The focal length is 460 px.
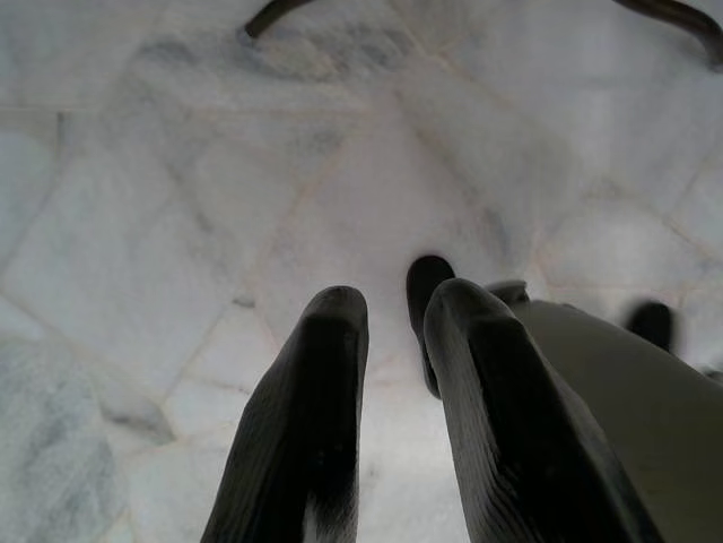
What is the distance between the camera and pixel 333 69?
0.626m

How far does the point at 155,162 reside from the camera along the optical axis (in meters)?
0.654

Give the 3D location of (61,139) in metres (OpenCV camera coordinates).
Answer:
(-0.446, -0.189, 0.664)

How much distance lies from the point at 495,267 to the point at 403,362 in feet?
0.602

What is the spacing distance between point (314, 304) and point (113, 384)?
0.716 m

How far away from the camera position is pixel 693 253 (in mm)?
610

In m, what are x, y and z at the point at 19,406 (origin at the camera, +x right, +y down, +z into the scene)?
(-0.529, 0.212, 0.691)

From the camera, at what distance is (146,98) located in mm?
649

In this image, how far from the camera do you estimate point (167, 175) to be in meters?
0.654

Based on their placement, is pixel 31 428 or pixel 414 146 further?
pixel 31 428

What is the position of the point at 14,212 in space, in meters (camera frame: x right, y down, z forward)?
(-0.525, -0.084, 0.676)

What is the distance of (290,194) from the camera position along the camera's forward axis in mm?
639

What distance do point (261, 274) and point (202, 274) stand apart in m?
0.087

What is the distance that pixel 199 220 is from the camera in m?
0.654

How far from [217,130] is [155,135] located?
3.67 inches

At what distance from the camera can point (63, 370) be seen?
2.243 feet

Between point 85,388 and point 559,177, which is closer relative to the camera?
point 559,177

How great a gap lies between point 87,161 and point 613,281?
76.8 cm

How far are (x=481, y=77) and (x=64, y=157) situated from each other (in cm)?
60.9

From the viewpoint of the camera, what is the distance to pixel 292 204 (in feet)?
2.098
